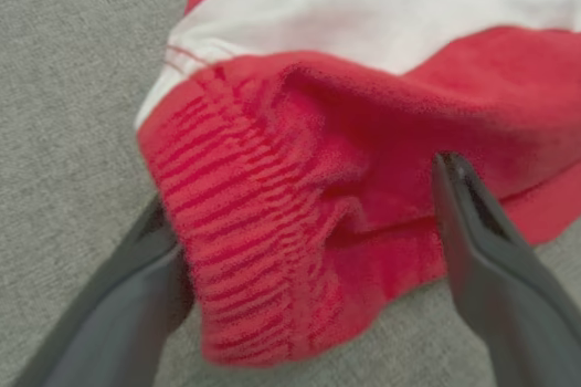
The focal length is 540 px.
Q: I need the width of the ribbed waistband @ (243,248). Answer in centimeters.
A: Best guess: 2.2cm.
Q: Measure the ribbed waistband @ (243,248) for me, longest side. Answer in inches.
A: It's about 2.1in long.
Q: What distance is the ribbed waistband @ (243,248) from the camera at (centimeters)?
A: Somewhere near 8.7cm.
